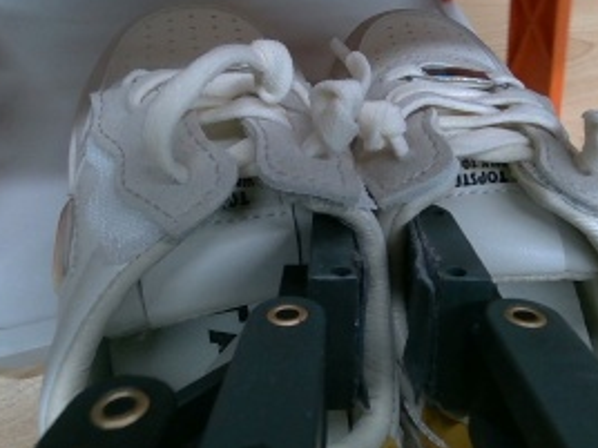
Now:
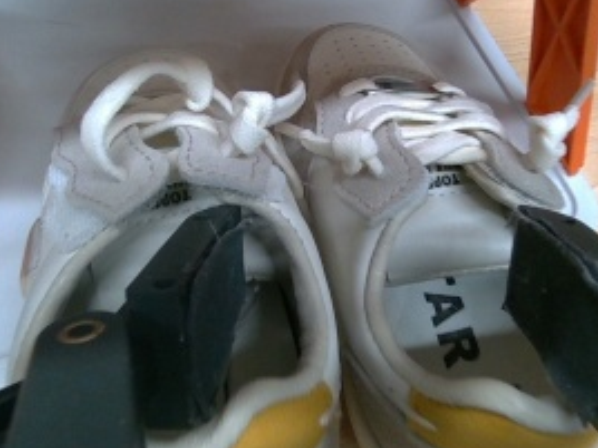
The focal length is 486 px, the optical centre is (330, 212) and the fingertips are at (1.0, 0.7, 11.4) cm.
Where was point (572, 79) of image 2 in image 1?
[545, 67]
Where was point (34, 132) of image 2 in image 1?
[52, 122]
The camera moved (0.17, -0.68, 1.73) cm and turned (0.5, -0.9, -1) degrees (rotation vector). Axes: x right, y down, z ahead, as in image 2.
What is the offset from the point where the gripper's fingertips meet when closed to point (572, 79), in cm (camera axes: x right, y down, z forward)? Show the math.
In image 1: (545, 67)
Lens distortion: small
Without the rotation = (545, 67) rotated by (-0.5, 0.9, 1) degrees = (556, 74)
Shift in x = 556 - 572 = -16 px
Pixels from centre = 556 - 330 = 226 px
Depth = (focal length * move right - pixels from centre * move ahead) / shift = (486 * 0.17 - 226 * 1.73) / (-16) = (82.62 - 390.98) / (-16) = -308.36 / (-16) = 19.3 cm
Right of the camera = (x - centre x) * depth / focal length = (572 - 330) * 19.3 / 486 = 9.6 cm
Down from the camera = (y - centre y) * depth / focal length = (79 - 212) * 19.3 / 486 = -5.3 cm
From the fingertips = (right, down, depth) - fingertips = (9.6, -5.3, 19.3) - (1.0, 0.7, 11.4) = (8.6, -6.0, 7.9) cm
Between the fingers? no
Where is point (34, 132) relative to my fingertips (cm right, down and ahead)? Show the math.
In image 1: (52, 122)
Lens distortion: small
Without the rotation = (52, 122) rotated by (-0.5, 0.9, 1) degrees = (64, 122)
Shift in x = 64 - 34 = 30 px
Pixels from centre = 64 - 330 = -266 px
Depth = (focal length * move right - pixels from centre * move ahead) / shift = (486 * 0.17 - (-266) * 1.73) / 30 = (82.62 - (-460.18)) / 30 = 542.8 / 30 = 18.1 cm
Right of the camera = (x - centre x) * depth / focal length = (34 - 330) * 18.1 / 486 = -11.0 cm
Down from the camera = (y - centre y) * depth / focal length = (132 - 212) * 18.1 / 486 = -3.0 cm
From the fingertips = (right, down, depth) - fingertips = (-11.0, -3.0, 18.1) - (1.0, 0.7, 11.4) = (-12.0, -3.7, 6.7) cm
Between the fingers? no
